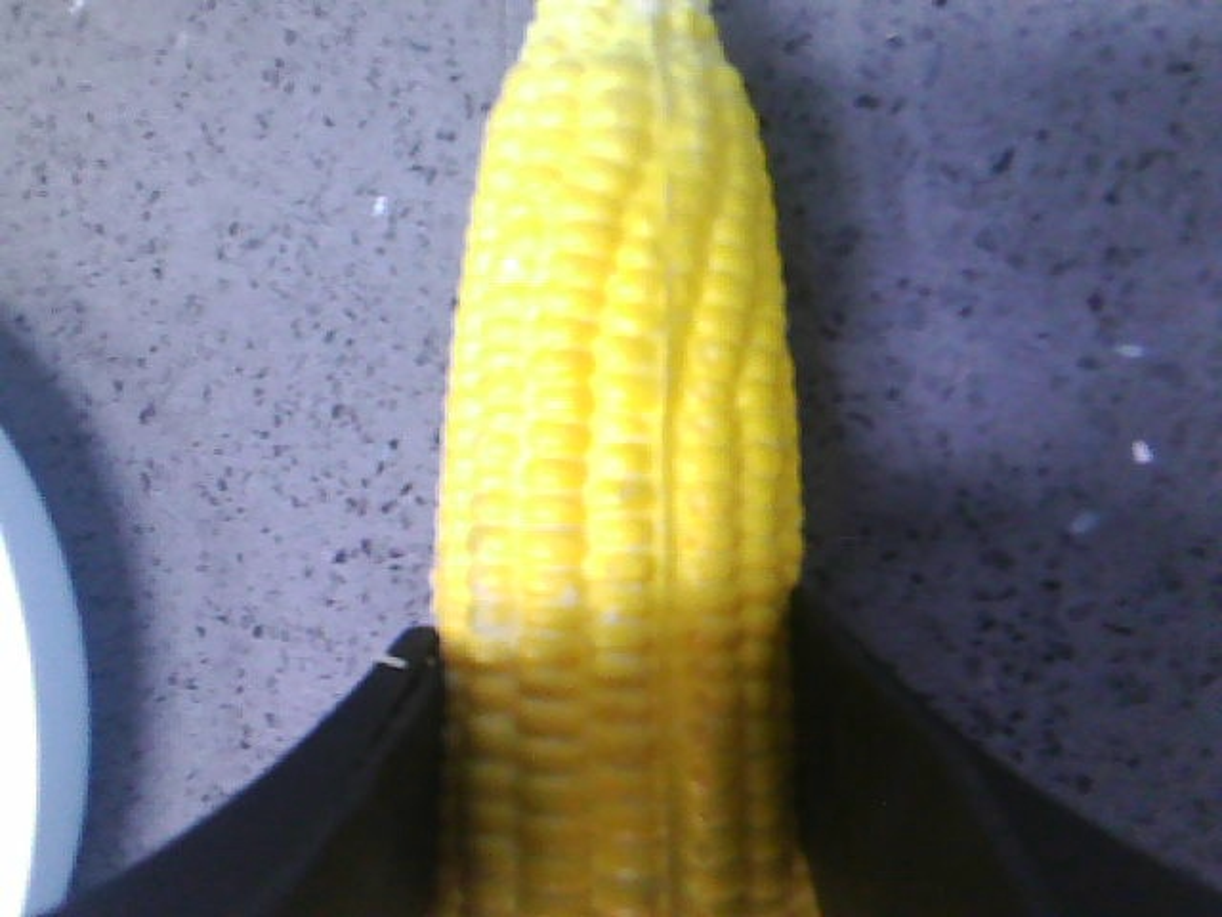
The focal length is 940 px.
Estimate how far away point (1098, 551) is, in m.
0.132
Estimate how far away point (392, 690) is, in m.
0.095
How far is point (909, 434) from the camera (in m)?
0.140
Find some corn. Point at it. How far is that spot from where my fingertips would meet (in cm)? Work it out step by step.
Where the fingertips would meet: pixel (629, 694), depth: about 11.7 cm
Corn: pixel (621, 511), depth: about 10.0 cm
Ahead = object depth - fingertip depth = 10.0 - 11.7 = -1.7 cm
Right of the fingertips: about -0.1 cm
Down from the fingertips: about -2.4 cm
Straight-line distance = sqrt(ahead^2 + right^2 + down^2) = sqrt((-1.7)^2 + (-0.1)^2 + (-2.4)^2) = 2.9 cm
